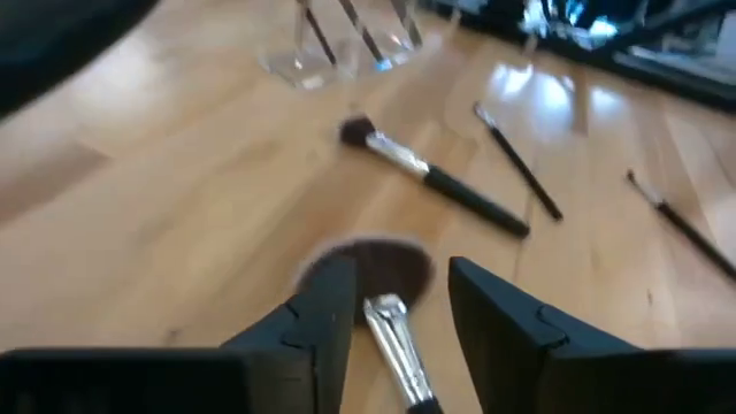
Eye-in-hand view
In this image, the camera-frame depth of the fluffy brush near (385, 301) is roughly 17.8 centimetres.
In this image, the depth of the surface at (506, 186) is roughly 26.6 centimetres.
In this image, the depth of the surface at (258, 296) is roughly 16.9 centimetres.
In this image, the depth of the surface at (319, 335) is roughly 6.3 centimetres.
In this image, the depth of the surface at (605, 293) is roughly 21.1 centimetres.
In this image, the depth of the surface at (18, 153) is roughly 20.1 centimetres.
